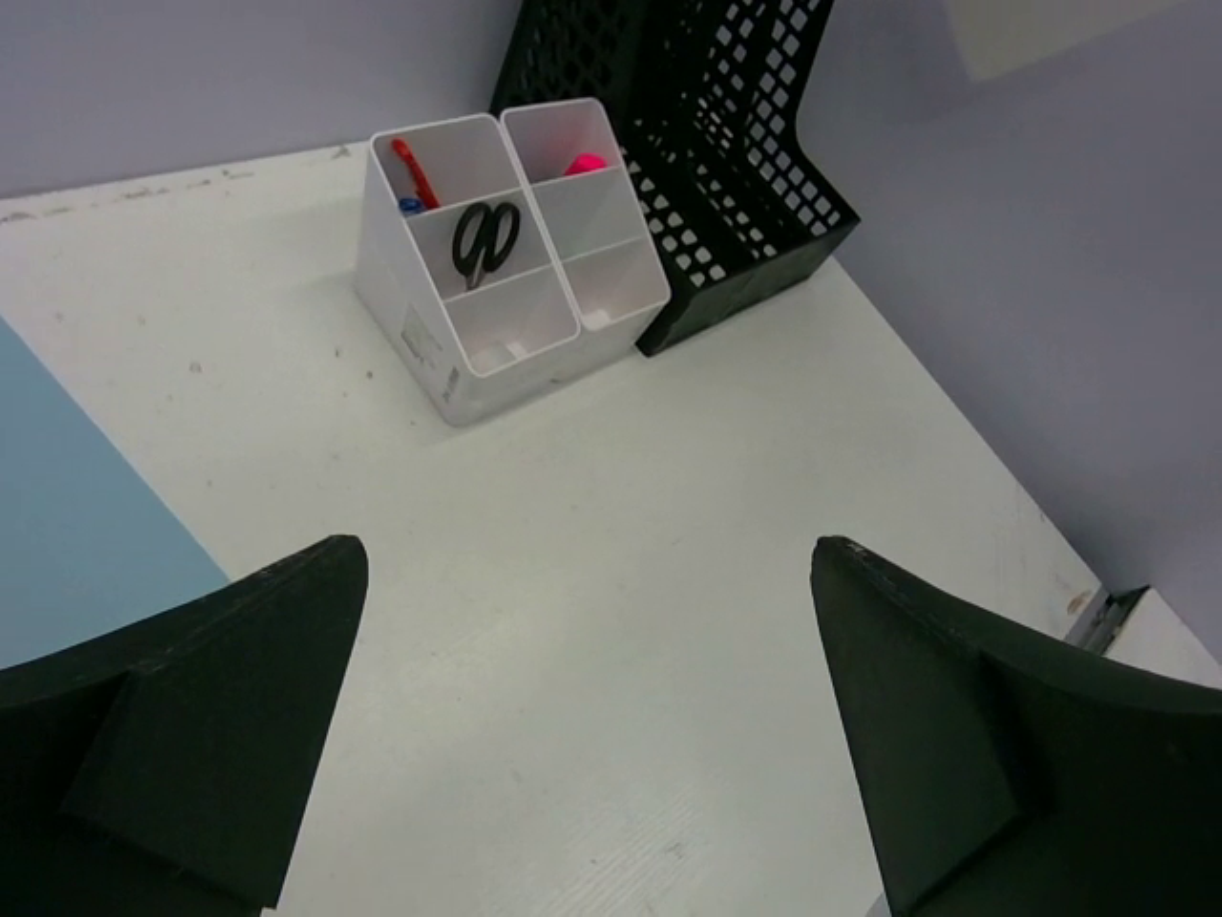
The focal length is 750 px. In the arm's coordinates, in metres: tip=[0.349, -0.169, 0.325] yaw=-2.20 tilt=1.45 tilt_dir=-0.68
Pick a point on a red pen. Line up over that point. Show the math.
Red pen: at (401, 148)
Where the gripper would land: (376, 791)
Gap right in the image ~ -0.060 m (measured parallel to the ground, though from here the point appears right of the landing spot)
Gap up in the image ~ 0.346 m
Image right, in the arm's axes = (cos(yaw), sin(yaw)) = (cos(-2.20), sin(-2.20)) = (-0.589, -0.808)
Image up, in the arm's axes = (-sin(yaw), cos(yaw)) = (0.808, -0.589)
Move = gap right * image right + gap up * image up = -0.060 * (-0.589, -0.808) + 0.346 * (0.808, -0.589) = (0.315, -0.155) m
Goal = tip + move = (0.349, -0.169) + (0.315, -0.155) = (0.664, -0.324) m
Distance to move = sqrt(0.315**2 + (-0.155)**2) = 0.351 m
Lined up to begin with (within 0.02 m)? 0.351 >= 0.02, so no
